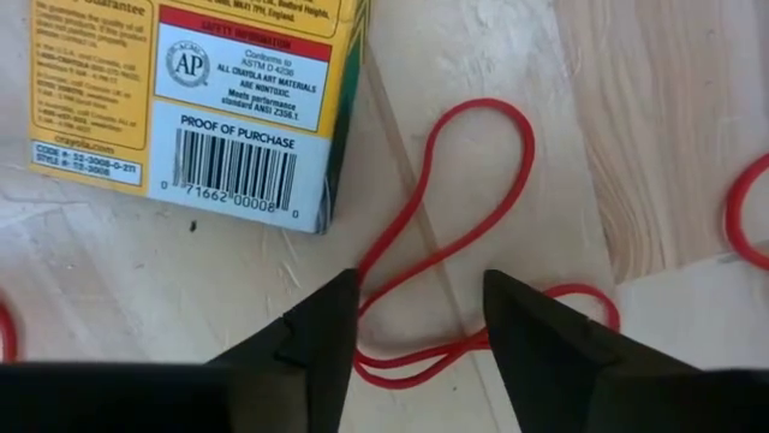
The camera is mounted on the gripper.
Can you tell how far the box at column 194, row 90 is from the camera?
Looks like 8.1 cm.

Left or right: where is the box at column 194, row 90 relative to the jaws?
left

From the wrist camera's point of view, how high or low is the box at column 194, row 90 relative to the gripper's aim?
About 5.2 cm up.

